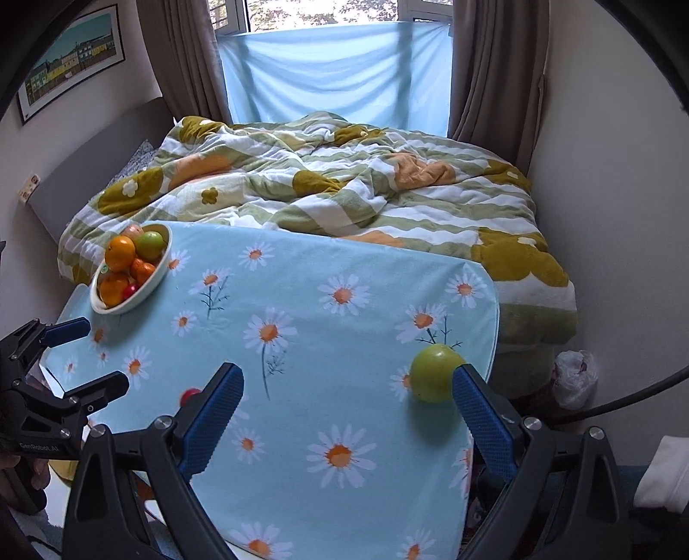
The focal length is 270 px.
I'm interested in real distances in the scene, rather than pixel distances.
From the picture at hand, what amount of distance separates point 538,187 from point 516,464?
48.66 inches

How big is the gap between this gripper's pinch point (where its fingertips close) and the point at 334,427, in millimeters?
135

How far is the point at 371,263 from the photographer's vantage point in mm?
345

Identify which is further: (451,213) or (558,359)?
(451,213)

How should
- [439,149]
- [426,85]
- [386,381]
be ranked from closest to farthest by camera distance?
[386,381], [439,149], [426,85]

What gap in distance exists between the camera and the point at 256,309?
0.312 m

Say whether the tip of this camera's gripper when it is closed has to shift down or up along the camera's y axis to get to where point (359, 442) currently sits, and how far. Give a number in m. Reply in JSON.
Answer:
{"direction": "down", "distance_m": 0.101}

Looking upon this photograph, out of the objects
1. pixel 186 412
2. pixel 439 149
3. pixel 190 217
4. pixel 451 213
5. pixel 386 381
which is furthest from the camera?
pixel 439 149

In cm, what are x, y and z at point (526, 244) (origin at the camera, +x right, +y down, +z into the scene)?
(37.6, -10.3, 45.1)

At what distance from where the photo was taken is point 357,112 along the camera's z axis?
1.221 meters

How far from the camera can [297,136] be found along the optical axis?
3.177 ft

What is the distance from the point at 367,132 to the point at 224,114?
924 millimetres

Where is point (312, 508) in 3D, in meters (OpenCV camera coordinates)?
(-0.030, 0.194, 0.181)

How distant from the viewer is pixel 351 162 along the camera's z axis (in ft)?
2.849

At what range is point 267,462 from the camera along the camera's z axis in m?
0.208

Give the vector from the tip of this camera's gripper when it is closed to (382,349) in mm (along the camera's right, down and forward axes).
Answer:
(38, 22, 145)

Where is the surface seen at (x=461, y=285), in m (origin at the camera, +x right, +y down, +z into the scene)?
(0.150, -0.012, 0.317)

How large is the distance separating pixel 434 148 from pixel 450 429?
1.058 metres

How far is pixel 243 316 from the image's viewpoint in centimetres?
30.6

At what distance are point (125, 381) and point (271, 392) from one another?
150 millimetres

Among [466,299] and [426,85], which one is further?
[426,85]

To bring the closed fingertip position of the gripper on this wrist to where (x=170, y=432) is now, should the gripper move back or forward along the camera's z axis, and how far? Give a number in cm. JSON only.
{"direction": "back", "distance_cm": 6.7}

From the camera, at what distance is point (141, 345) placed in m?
0.284

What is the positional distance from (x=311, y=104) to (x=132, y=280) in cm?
141.0

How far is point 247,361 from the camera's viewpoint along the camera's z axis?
27.2cm

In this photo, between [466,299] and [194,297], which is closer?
[466,299]

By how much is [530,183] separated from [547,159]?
14.1 cm
